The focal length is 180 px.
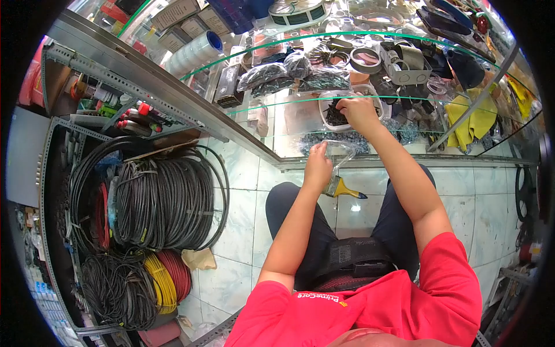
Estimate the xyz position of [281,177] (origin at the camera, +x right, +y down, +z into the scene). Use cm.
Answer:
(0.7, -0.1, 89.5)

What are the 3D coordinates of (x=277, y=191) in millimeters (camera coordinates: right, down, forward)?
(-8, 36, 474)

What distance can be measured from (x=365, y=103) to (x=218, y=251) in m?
1.042

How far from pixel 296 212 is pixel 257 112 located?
1.091ft

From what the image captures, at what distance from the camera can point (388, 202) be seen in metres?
0.395

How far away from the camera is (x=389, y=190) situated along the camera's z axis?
39.1cm

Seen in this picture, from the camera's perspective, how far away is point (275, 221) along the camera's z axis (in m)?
0.471

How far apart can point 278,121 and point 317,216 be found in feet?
1.624

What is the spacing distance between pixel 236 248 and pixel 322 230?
2.135 ft

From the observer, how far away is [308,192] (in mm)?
380

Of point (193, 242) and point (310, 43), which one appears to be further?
point (193, 242)

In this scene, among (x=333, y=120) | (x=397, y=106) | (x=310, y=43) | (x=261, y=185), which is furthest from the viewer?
(x=261, y=185)

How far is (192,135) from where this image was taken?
3.750 ft

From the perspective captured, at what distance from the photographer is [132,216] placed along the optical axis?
0.643m

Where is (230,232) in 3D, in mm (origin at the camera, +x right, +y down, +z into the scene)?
(-283, 308, 951)

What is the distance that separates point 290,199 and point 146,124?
1.090 metres

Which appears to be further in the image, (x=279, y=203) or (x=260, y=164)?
(x=260, y=164)

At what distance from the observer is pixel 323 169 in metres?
0.392

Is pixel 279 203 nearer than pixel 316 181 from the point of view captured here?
No

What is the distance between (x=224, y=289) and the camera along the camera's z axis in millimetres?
925

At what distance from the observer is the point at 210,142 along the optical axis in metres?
1.119

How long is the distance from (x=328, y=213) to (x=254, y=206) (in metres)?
0.389

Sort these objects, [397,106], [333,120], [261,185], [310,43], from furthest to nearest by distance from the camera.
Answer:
[261,185]
[397,106]
[333,120]
[310,43]
